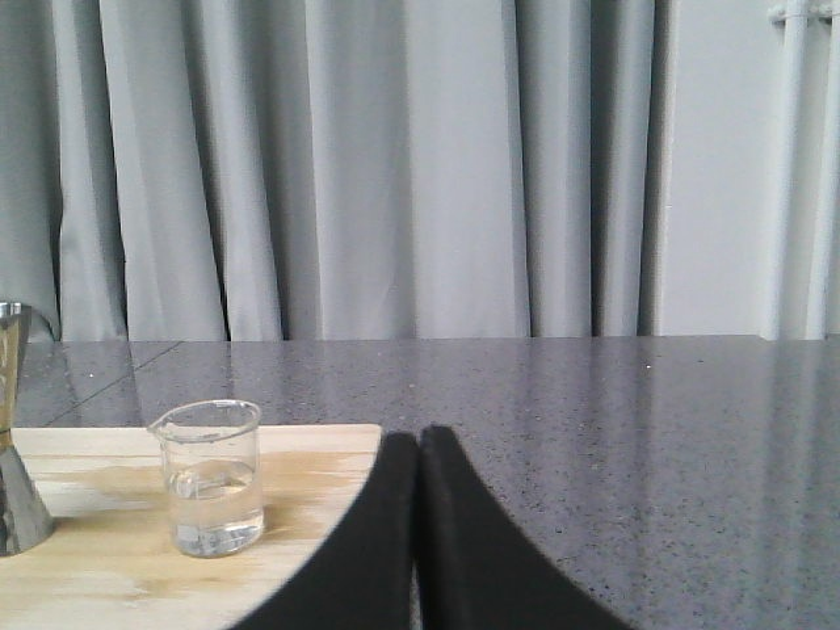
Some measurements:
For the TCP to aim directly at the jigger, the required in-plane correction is 0.19 meters left and 0.14 meters down.
